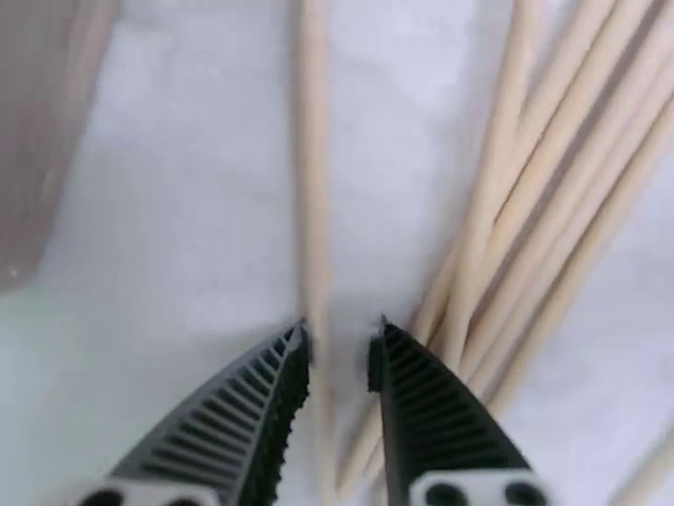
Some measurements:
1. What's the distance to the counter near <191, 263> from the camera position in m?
0.118 meters.
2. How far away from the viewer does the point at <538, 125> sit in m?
0.104 meters.
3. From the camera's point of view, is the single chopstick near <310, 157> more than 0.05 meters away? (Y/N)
Y.
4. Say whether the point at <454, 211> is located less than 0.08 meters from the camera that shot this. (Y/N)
N.
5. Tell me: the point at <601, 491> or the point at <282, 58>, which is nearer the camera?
The point at <282, 58>.
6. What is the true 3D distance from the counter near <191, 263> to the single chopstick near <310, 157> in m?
0.040 meters.
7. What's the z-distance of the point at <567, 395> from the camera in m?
0.140 meters.
